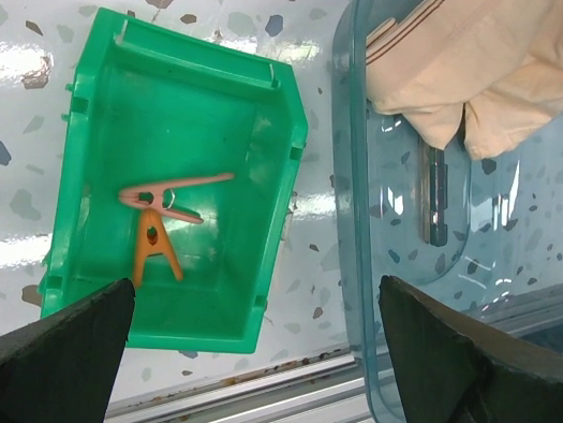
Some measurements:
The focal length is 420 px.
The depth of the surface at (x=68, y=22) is 25.6 centimetres.
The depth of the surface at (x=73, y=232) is 21.0 centimetres.
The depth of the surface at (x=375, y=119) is 33.9 centimetres.
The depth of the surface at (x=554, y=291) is 45.3 centimetres.
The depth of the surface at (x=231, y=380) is 34.9 centimetres.
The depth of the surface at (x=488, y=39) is 28.8 centimetres.
